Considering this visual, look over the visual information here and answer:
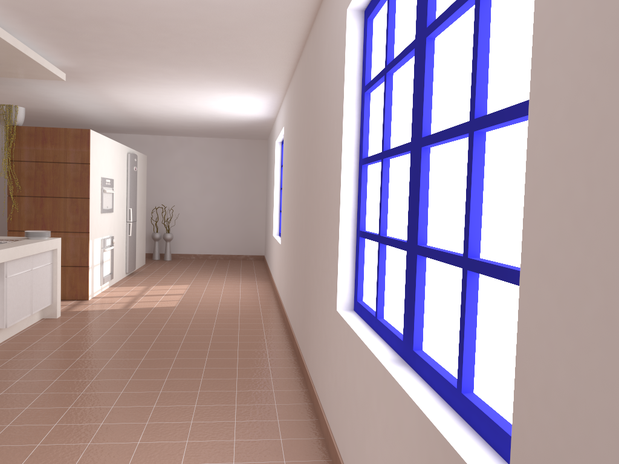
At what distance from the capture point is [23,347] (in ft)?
14.0

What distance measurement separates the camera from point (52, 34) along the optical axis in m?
4.26

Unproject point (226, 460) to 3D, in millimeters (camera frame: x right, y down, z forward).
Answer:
(-392, 1078, 2527)

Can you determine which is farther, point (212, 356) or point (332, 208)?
point (212, 356)

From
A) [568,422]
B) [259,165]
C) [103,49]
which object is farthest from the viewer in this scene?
[259,165]

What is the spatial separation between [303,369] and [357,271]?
1474mm

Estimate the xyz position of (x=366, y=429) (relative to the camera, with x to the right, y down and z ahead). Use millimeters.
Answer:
(206, 712, 1935)

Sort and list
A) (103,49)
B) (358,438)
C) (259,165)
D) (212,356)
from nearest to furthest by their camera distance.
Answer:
(358,438) < (212,356) < (103,49) < (259,165)

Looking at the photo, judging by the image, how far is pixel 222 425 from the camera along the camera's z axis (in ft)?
9.60

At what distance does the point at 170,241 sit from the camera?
10.7 metres

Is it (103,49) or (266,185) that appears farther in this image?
(266,185)

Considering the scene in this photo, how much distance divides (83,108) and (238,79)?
335 centimetres

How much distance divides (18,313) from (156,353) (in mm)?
1296

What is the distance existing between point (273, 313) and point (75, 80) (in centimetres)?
337

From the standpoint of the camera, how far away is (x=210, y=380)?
3645 millimetres

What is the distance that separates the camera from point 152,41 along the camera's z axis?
437cm

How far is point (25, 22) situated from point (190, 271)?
560 centimetres

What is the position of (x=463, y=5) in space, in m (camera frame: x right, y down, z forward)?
(0.40, -0.58, 1.38)

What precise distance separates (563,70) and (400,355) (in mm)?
1240

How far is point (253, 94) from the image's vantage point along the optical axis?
21.0 feet

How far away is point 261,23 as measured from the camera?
12.6 ft

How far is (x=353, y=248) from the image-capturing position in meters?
2.59

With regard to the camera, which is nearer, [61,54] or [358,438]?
[358,438]
